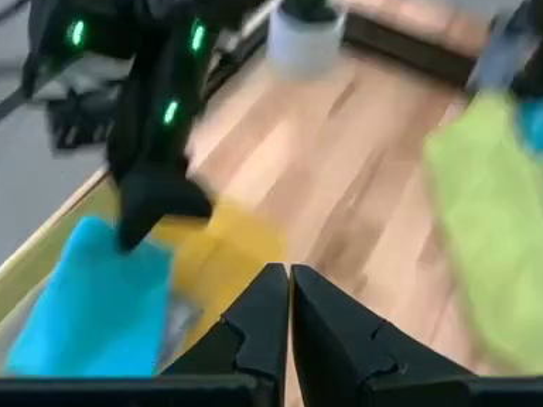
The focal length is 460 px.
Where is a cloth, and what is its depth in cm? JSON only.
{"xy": [529, 267], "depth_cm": 46.8}
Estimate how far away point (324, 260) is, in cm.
47.8
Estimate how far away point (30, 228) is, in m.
1.439
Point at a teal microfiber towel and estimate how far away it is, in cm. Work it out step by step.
Pixel: (95, 327)
Endpoints: (44, 291), (160, 343)
Apparent size = √((160 − 44)² + (343 − 291)²) = 127 px
Actual size ≈ 10.9 cm
Distance from the camera = focal length × actual size / apparent size = 460 × 10.9 / 127 = 39.5 cm
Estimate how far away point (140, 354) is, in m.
0.385
